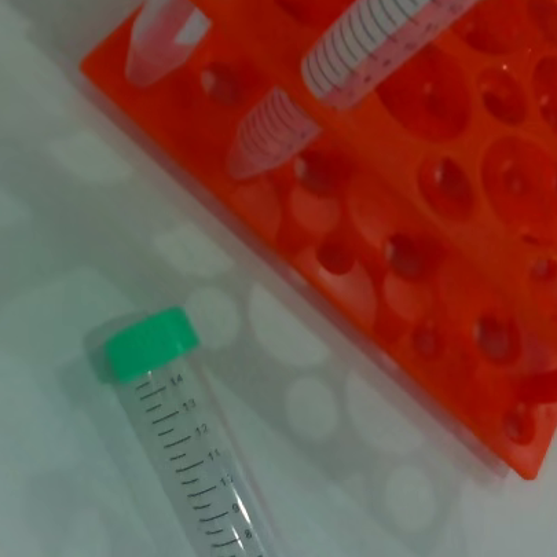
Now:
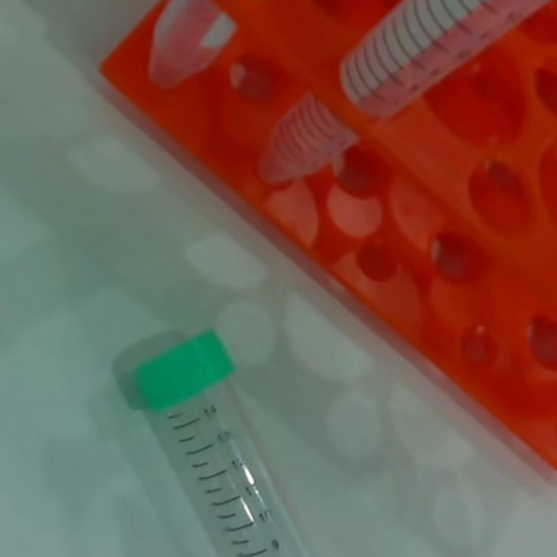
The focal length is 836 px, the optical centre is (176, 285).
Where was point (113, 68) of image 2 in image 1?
[92, 66]
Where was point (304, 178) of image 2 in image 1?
[268, 175]
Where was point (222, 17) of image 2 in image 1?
[196, 13]
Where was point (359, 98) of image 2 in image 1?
[319, 90]
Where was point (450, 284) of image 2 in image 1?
[403, 280]
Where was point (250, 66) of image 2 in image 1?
[219, 75]
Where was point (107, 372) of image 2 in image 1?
[79, 346]
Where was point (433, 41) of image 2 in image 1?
[386, 35]
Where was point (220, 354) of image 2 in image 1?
[187, 328]
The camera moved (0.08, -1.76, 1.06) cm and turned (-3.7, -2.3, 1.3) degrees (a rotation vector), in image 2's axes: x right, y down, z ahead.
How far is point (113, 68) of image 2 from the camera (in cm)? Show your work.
Match in image 1: (92, 66)
Lens distortion: small
Corrected for the turn = (92, 66) rotated by (3.7, 2.3, -1.3) degrees = (119, 10)
Shift in y = 10 - 68 = -58 px
Pixels from centre = 10 - 285 = -275 px
Depth = (focal length × move down - pixels from centre × move ahead) / shift = (836 × (-1.76) - (-275) × 1.06) / (-58) = (-1471.36 - (-291.5)) / (-58) = -1179.86 / (-58) = 20.3 cm
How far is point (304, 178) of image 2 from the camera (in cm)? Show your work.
Match in image 1: (268, 175)
Lens distortion: small
Corrected for the turn = (268, 175) rotated by (3.7, 2.3, -1.3) degrees = (300, 116)
Shift in y = 116 - 178 = -62 px
Pixels from centre = 116 - 285 = -169 px
Depth = (focal length × move down - pixels from centre × move ahead) / shift = (836 × (-1.76) - (-169) × 1.06) / (-62) = (-1471.36 - (-179.14)) / (-62) = -1292.22 / (-62) = 20.8 cm
